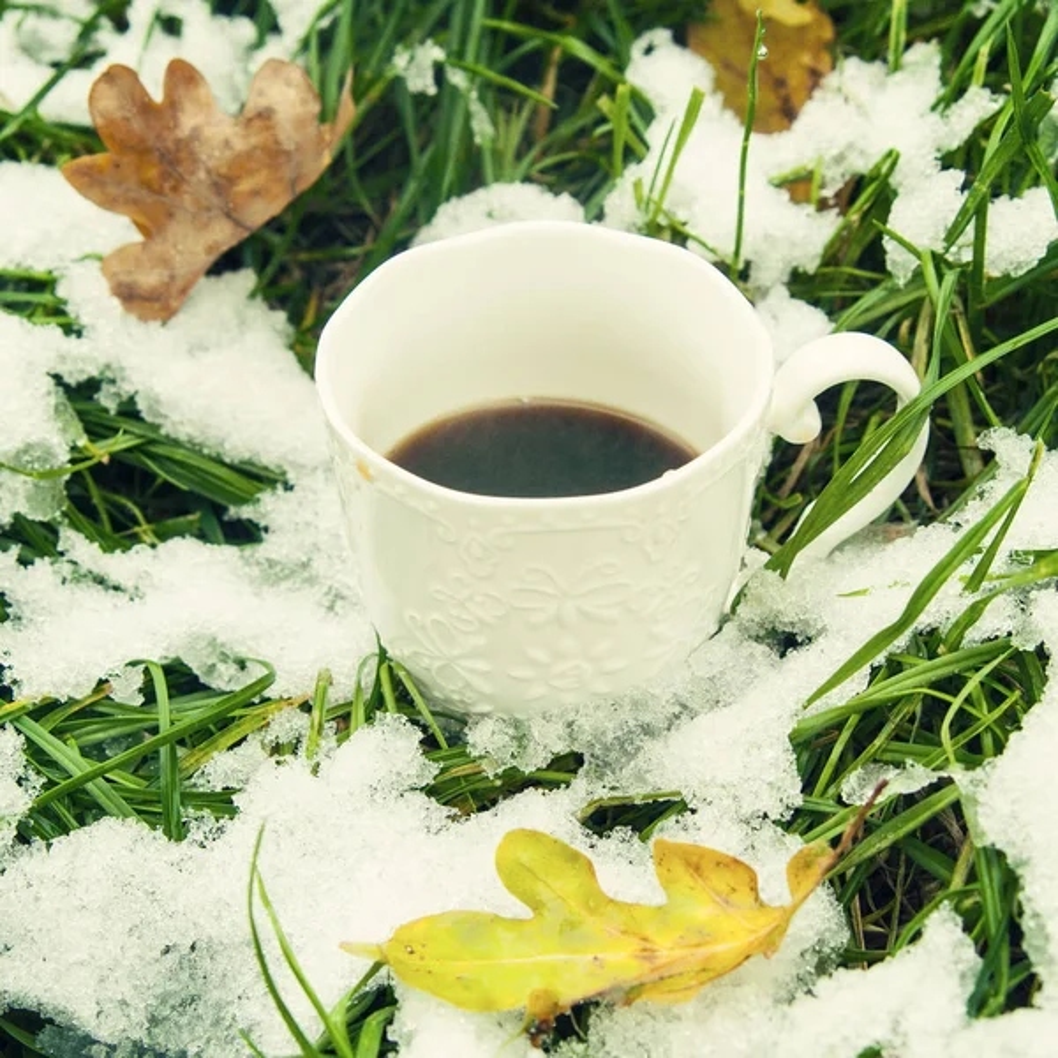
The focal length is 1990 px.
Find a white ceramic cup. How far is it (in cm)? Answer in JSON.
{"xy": [565, 551], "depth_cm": 32.7}
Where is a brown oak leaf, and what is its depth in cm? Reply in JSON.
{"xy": [196, 171], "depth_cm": 42.9}
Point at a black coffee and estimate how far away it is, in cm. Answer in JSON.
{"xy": [542, 450], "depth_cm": 39.8}
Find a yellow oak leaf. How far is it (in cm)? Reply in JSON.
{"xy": [596, 930], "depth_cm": 31.3}
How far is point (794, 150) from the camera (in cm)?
43.6
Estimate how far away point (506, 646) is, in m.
0.343
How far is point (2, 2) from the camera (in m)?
0.477
